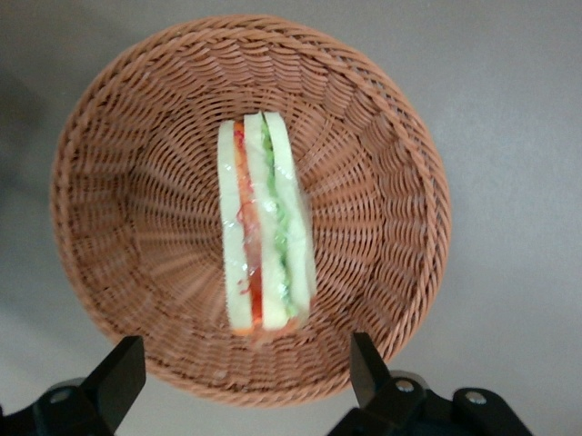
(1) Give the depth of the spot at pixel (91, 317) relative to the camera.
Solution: approx. 28.4 centimetres
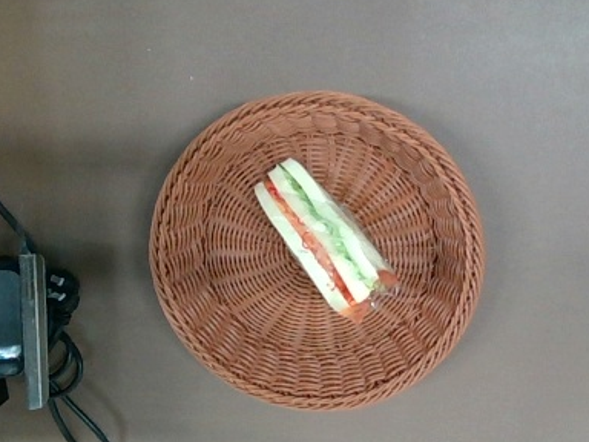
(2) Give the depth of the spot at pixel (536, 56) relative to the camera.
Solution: approx. 50.9 centimetres
